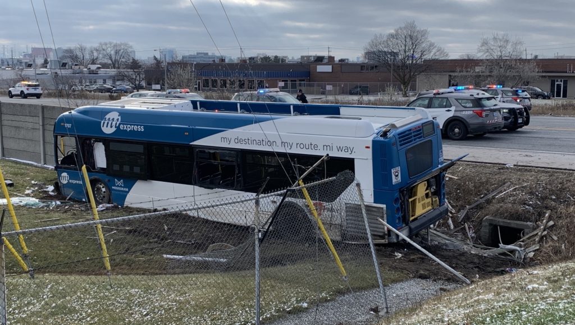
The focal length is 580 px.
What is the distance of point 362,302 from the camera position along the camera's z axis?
294 inches

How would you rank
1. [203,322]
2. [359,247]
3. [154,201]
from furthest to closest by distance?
[154,201], [359,247], [203,322]

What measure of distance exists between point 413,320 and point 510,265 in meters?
4.68

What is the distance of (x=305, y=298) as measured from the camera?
7.26 metres

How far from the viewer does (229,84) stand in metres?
55.3

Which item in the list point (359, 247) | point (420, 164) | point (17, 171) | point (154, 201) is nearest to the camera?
point (359, 247)

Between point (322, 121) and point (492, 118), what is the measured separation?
40.7 feet

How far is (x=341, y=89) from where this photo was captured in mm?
70062

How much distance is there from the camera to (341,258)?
8.19m

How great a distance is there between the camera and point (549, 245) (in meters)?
10.5

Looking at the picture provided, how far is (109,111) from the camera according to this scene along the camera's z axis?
13359mm

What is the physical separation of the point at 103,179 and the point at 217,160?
3415mm

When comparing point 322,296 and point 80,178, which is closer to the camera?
point 322,296

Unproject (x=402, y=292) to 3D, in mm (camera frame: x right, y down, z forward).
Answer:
(1608, 1807, 8109)

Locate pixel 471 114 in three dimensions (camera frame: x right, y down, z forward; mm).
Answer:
(6537, -1711, 20625)

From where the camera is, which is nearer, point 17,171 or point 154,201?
point 154,201

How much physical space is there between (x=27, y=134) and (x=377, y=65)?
58880 mm

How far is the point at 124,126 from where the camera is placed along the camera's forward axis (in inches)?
514

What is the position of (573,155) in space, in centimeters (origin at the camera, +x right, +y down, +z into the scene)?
(817, -19, 1662)

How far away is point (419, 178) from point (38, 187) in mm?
11372

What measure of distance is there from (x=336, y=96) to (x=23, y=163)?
33.5 meters

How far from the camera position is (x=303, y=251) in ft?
26.0

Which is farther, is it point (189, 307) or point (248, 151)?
point (248, 151)
